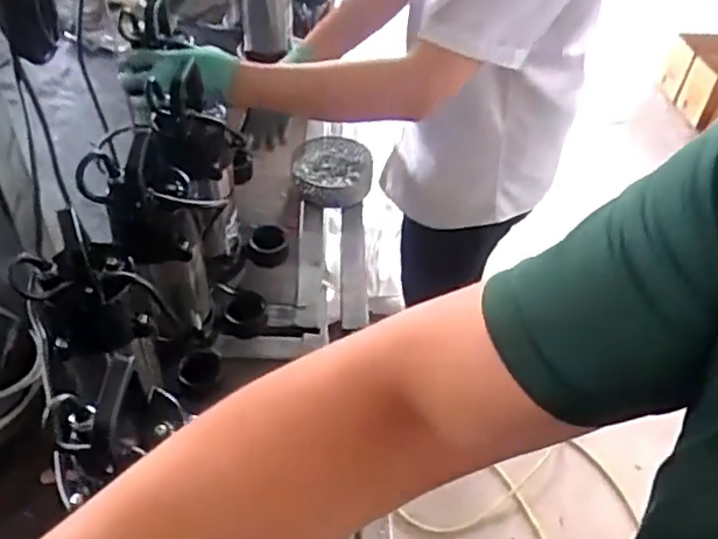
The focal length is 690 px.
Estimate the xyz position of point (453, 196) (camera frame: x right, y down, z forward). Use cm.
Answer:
(15.7, -12.1, 115.8)

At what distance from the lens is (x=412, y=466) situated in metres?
0.369

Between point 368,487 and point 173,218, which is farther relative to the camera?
point 173,218

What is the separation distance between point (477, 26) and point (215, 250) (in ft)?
1.364

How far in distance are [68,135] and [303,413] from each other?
1.037 m

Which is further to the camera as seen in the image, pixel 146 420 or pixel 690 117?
pixel 690 117

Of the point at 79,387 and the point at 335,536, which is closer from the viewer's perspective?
the point at 335,536

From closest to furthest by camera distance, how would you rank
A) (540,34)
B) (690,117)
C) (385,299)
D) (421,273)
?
(540,34) → (421,273) → (385,299) → (690,117)

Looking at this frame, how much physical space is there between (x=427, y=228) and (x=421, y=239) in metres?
0.033

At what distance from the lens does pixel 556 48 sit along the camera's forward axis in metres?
0.925

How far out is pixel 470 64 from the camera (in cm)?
83.7

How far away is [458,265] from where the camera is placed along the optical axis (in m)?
1.311

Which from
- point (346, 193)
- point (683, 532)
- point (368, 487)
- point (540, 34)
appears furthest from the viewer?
point (346, 193)

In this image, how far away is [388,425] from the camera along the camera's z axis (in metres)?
0.362

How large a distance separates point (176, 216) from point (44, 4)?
0.254m

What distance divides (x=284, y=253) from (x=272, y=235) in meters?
0.038

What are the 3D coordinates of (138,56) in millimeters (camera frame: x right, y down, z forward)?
(-300, -289, 918)

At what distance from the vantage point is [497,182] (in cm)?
111.7

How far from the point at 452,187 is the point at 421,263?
0.678 ft

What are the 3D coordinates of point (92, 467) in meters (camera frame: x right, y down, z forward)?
(-0.190, 0.141, 0.482)

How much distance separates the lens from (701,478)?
0.936 feet

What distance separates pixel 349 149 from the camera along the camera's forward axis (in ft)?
3.810

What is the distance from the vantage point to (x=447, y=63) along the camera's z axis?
32.46 inches
